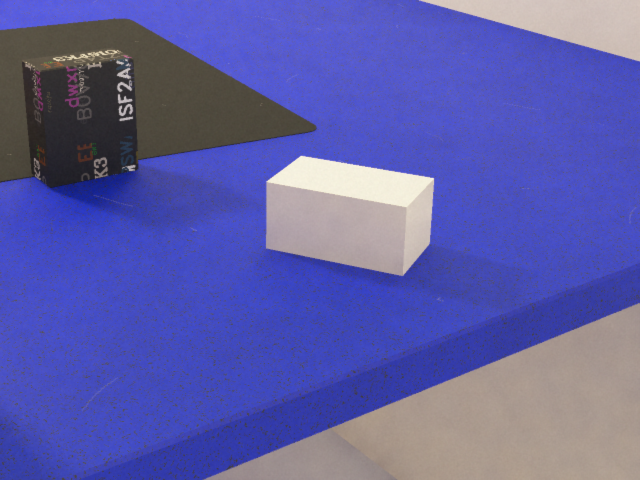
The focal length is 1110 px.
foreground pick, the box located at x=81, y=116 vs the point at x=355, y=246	the point at x=355, y=246
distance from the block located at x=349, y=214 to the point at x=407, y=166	180 mm
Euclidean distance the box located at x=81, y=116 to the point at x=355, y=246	225 mm
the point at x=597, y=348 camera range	1242 mm
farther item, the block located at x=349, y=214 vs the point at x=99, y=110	the point at x=99, y=110
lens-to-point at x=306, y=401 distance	534 mm
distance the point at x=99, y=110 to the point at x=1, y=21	502 mm
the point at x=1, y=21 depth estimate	1198 mm
